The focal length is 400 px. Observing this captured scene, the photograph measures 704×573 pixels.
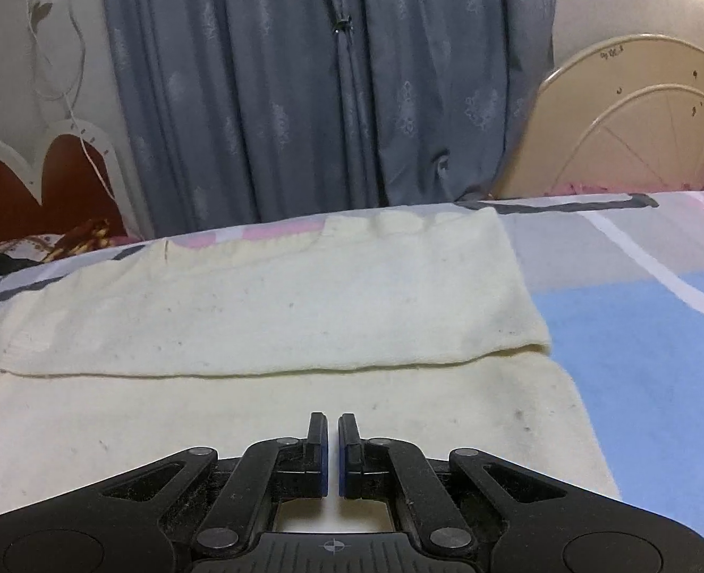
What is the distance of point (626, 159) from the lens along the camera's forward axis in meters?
1.132

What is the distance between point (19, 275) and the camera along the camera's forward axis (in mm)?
362

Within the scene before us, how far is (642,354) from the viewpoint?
0.570ft

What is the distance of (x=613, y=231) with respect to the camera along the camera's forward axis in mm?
289

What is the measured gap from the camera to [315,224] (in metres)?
0.340

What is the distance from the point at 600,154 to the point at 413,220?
1.230m

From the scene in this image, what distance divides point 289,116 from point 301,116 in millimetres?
34

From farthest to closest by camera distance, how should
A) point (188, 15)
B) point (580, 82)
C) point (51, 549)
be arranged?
point (580, 82), point (188, 15), point (51, 549)

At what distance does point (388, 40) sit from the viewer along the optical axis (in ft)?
3.064

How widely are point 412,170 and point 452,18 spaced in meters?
0.482

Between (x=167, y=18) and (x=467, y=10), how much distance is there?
2.749 ft

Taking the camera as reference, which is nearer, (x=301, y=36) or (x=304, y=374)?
(x=304, y=374)

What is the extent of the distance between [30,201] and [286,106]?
1.013m

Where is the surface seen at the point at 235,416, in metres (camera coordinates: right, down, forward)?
(-0.056, 0.062, 0.174)

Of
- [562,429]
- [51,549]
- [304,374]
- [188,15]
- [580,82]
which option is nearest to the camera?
[51,549]

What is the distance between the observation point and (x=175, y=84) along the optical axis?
0.938 metres

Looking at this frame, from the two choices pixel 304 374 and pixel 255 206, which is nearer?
pixel 304 374

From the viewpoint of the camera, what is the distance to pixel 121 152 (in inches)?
42.83

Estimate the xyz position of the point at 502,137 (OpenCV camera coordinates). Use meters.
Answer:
(0.434, -0.438, 1.026)

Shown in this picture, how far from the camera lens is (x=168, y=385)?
7.63 inches

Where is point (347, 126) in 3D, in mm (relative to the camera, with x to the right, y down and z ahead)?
(-11, -467, 1084)

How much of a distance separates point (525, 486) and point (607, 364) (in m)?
0.143
